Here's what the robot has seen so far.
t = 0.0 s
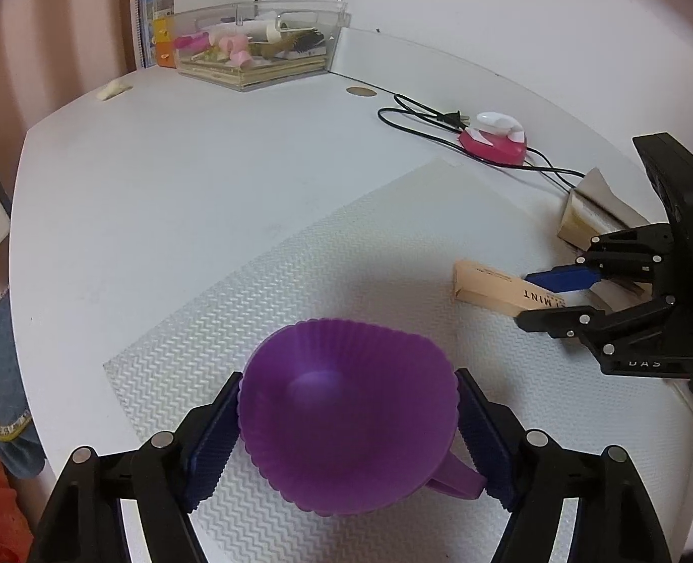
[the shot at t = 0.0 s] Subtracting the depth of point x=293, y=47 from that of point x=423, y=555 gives -12 inches.
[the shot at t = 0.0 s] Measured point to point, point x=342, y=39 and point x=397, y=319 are 20 inches apart.
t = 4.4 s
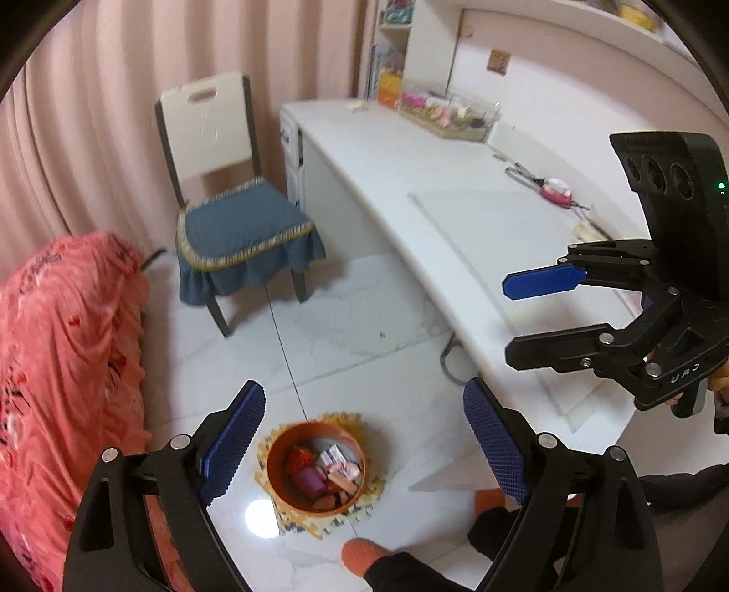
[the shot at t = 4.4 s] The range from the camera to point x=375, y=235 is 50 inches.
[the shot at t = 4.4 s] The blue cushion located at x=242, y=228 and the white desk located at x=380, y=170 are 21 inches apart.
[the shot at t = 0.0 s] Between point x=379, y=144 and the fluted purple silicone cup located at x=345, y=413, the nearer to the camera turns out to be the fluted purple silicone cup located at x=345, y=413.
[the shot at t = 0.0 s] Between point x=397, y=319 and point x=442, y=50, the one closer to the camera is point x=397, y=319.
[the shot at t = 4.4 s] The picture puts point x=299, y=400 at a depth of 37 inches.
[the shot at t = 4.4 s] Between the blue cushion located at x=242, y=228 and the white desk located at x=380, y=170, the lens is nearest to the white desk.
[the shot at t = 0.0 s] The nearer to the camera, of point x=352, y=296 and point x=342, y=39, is point x=352, y=296.
